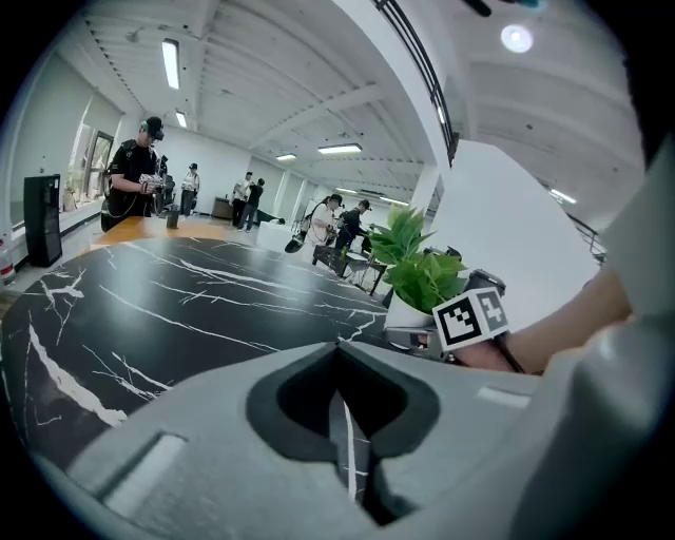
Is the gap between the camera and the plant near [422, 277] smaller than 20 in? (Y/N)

Y

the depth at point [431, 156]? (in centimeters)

206.9 cm

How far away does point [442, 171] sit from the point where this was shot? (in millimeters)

2459 mm

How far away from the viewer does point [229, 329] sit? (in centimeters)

19.2 cm

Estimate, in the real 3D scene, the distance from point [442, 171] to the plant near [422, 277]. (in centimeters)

342.4 cm

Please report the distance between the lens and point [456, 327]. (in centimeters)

17.1 cm

